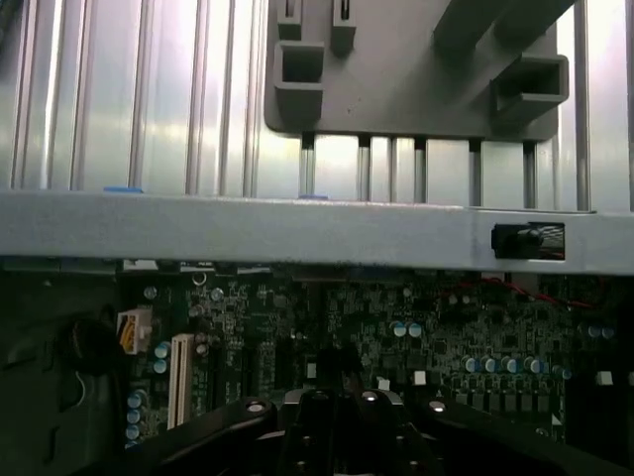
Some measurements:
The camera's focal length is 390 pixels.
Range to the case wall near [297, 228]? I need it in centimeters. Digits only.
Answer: 9.8
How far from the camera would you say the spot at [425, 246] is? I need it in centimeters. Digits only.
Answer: 9.9
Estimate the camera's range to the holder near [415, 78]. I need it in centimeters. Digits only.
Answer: 27.5
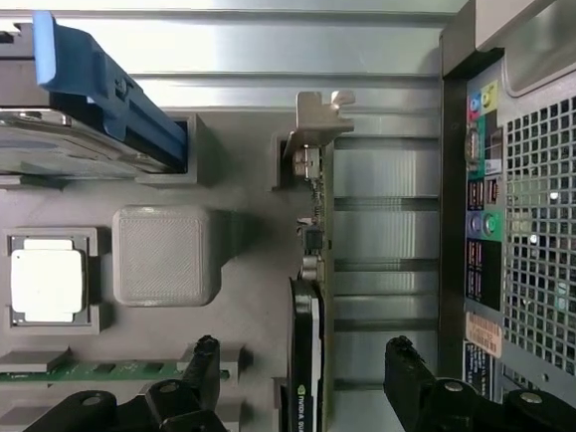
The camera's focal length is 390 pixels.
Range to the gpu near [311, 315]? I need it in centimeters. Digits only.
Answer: 17.3
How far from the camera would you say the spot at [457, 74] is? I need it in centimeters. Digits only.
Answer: 23.1
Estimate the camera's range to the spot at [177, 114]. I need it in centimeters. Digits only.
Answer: 20.7
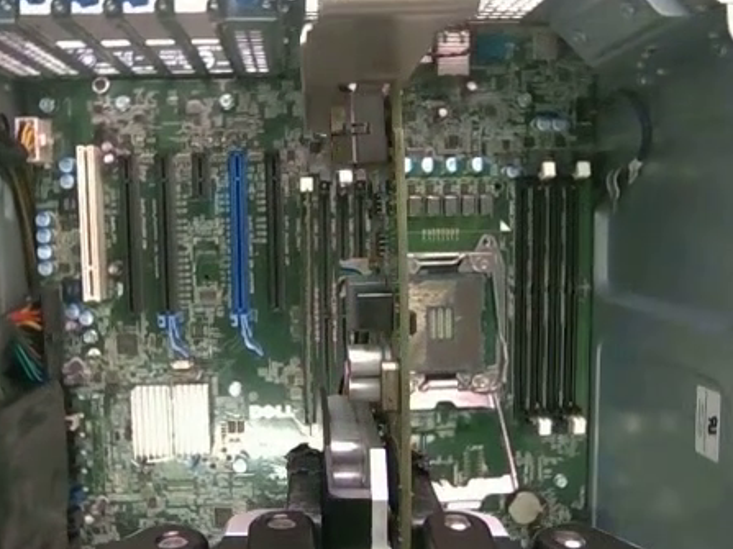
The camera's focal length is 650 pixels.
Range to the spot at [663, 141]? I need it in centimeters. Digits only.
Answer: 31.3
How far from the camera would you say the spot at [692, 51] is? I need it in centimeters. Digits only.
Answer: 27.6
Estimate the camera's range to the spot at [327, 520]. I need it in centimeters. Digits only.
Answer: 11.6
